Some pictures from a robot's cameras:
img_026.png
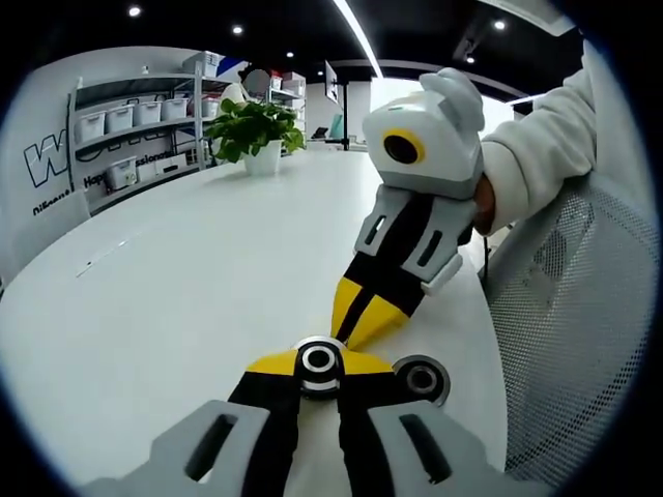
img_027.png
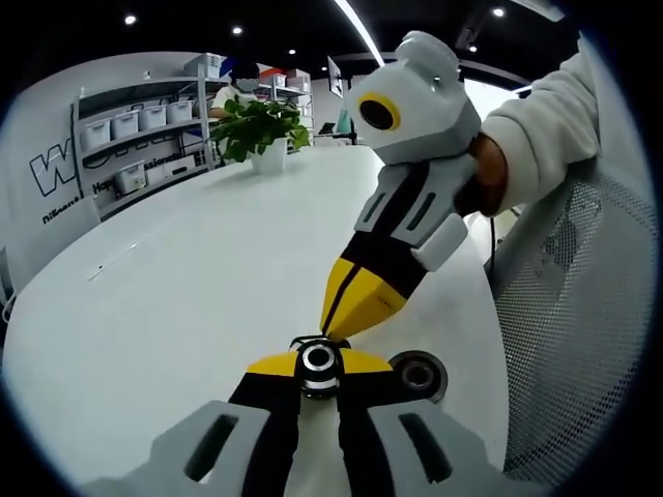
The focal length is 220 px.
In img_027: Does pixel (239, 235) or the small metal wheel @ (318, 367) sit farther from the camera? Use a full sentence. Comparing how far pixel (239, 235) and the small metal wheel @ (318, 367) are from the camera, the farther is pixel (239, 235).
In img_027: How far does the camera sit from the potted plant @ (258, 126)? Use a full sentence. Seen from the camera, the potted plant @ (258, 126) lies at a depth of 24.7in.
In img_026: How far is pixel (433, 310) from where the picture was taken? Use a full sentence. The camera is separated from pixel (433, 310) by 7.1in.
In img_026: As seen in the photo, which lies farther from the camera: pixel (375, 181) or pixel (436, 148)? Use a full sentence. Between pixel (375, 181) and pixel (436, 148), the object deeper in the scene is pixel (375, 181).
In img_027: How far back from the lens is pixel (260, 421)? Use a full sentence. The camera depth at pixel (260, 421) is 1.9in.
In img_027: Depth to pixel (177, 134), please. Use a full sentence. Pixel (177, 134) is at a depth of 80.4in.
